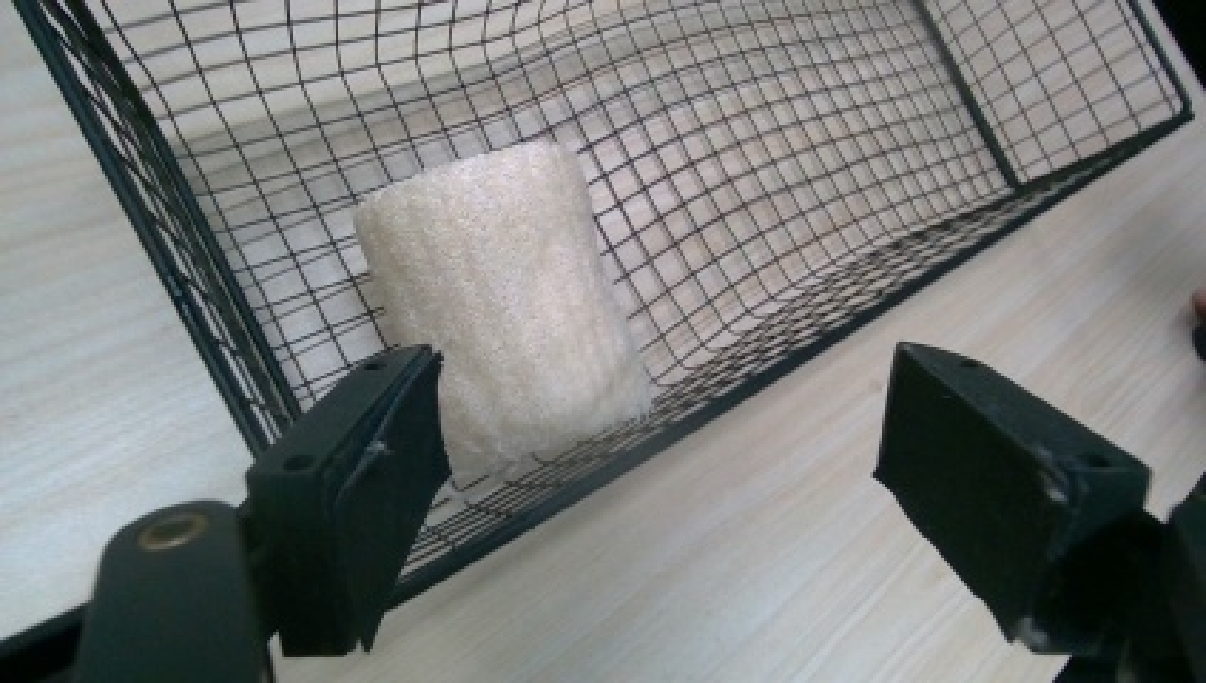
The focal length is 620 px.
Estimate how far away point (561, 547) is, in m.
0.20
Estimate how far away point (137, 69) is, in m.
0.18
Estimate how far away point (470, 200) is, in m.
0.15
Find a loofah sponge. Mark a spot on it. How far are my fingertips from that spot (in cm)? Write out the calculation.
Where the fingertips would meet: pixel (655, 382), depth ≈ 11.4 cm
Loofah sponge: pixel (476, 231), depth ≈ 15.1 cm
Forward = object depth - fingertip depth = 15.1 - 11.4 = 3.7 cm
Right of the fingertips ≈ -4.1 cm
Down from the fingertips ≈ -3.4 cm
Total distance = √(forward² + right² + down²) = √(3.7² + (-4.1)² + (-3.4)²) = 6.5 cm
